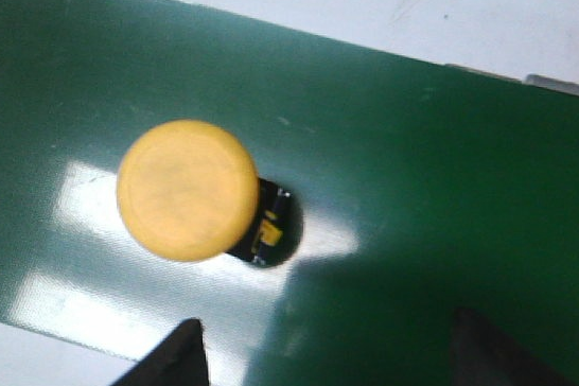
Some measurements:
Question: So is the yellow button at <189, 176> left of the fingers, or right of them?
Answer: left

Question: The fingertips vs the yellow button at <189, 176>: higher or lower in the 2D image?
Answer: lower

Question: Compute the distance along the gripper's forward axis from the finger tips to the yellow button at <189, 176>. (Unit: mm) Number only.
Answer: 26

